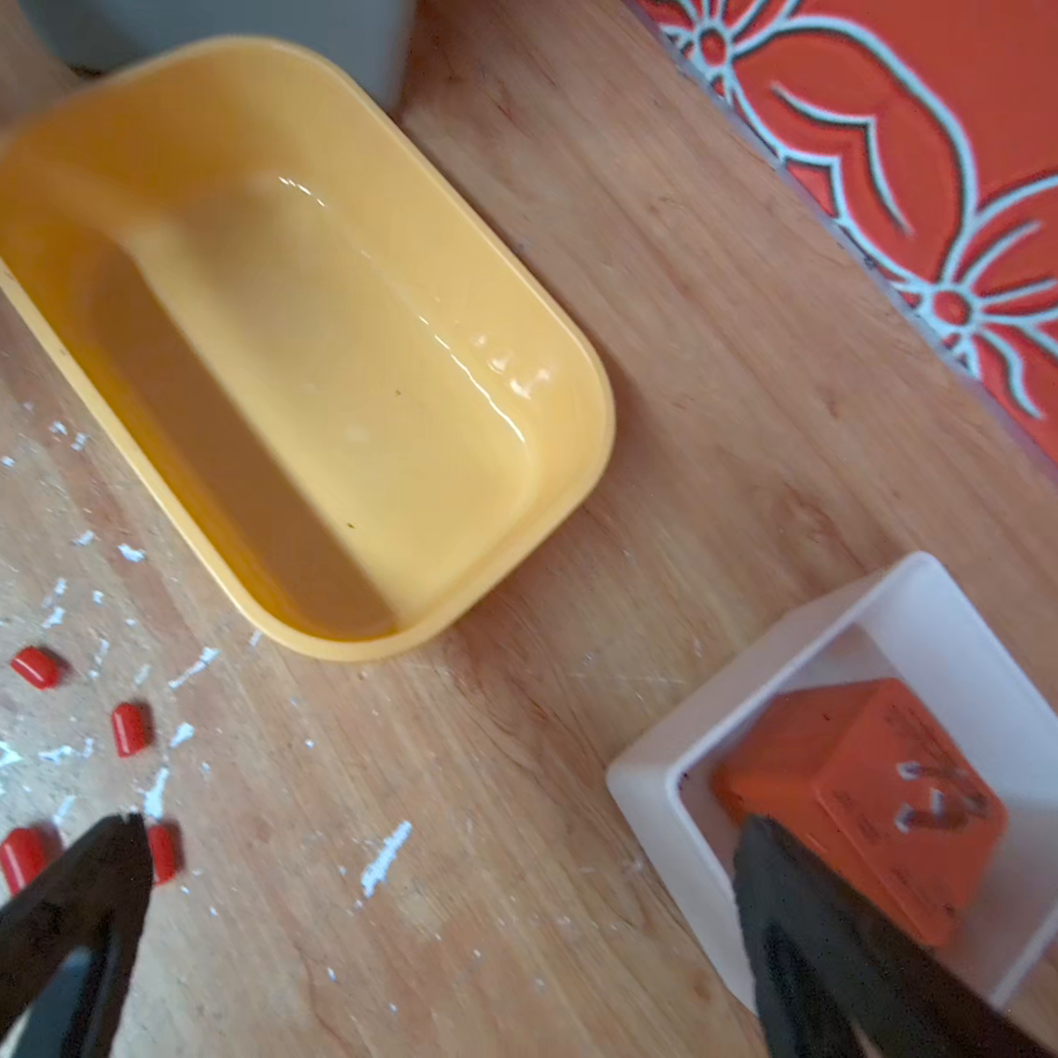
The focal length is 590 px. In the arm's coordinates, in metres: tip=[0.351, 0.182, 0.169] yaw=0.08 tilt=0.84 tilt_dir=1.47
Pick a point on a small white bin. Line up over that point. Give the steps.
Small white bin: at (901, 626)
Where the gripper would land: (380, 797)
Error right in the image ≈ 0.213 m
Error up in the image ≈ 0.063 m
Image right, in the arm's axes = (cos(yaw), sin(yaw)) = (cos(0.08), sin(0.08)) = (0.997, 0.080)
Image up, in the arm's axes = (-sin(yaw), cos(yaw)) = (-0.080, 0.997)
Move = error right · image right + error up · image up = 0.213 · (0.997, 0.080) + 0.063 · (-0.080, 0.997) = (0.207, 0.080) m
Goal = tip + move = (0.351, 0.182) + (0.207, 0.080) = (0.558, 0.262) m
Length of the move = √(0.207² + 0.080²) = 0.222 m
Lined up to begin with (within 0.02 m)? 0.222 ≥ 0.02, so no
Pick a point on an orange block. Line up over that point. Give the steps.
Orange block: at (848, 762)
Where the gripper would land: (380, 797)
Error right in the image ≈ 0.157 m
Error up in the image ≈ 0.014 m
Image right, in the arm's axes = (cos(yaw), sin(yaw)) = (cos(0.08), sin(0.08)) = (0.997, 0.080)
Image up, in the arm's axes = (-sin(yaw), cos(yaw)) = (-0.080, 0.997)
Move = error right · image right + error up · image up = 0.157 · (0.997, 0.080) + 0.014 · (-0.080, 0.997) = (0.155, 0.027) m
Goal = tip + move = (0.351, 0.182) + (0.155, 0.027) = (0.506, 0.209) m
Length of the move = √(0.155² + 0.027²) = 0.157 m
Lined up to begin with (within 0.02 m)? 0.157 ≥ 0.02, so no
